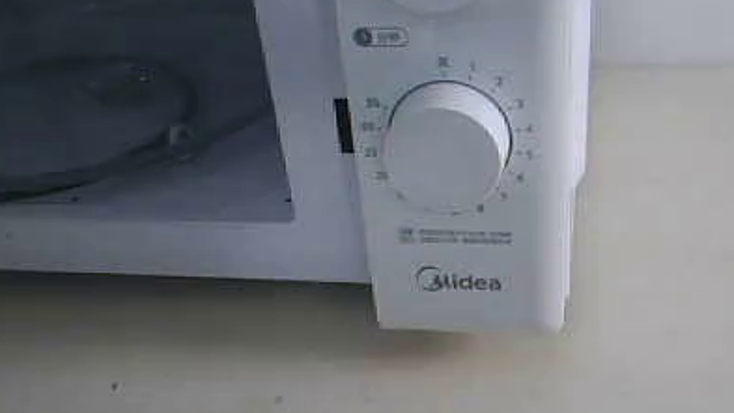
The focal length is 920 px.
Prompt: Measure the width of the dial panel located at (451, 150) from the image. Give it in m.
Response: 0.04m

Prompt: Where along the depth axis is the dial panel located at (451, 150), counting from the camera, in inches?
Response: 13in

